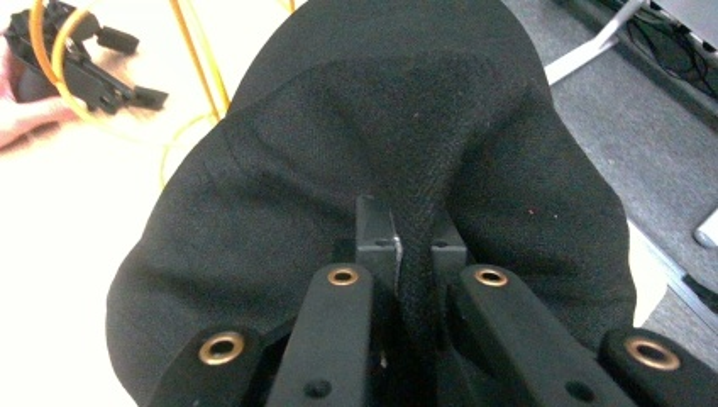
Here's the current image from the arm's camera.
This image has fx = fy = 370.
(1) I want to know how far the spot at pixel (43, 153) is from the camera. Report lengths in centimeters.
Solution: ~38.6 centimetres
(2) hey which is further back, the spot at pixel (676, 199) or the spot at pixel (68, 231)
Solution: the spot at pixel (676, 199)
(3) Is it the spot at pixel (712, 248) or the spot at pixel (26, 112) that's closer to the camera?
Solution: the spot at pixel (26, 112)
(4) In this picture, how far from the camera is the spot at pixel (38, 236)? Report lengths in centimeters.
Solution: ~35.3 centimetres
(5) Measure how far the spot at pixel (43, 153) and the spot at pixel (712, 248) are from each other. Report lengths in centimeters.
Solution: ~175.0 centimetres
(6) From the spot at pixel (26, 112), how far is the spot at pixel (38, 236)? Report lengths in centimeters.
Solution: ~12.2 centimetres
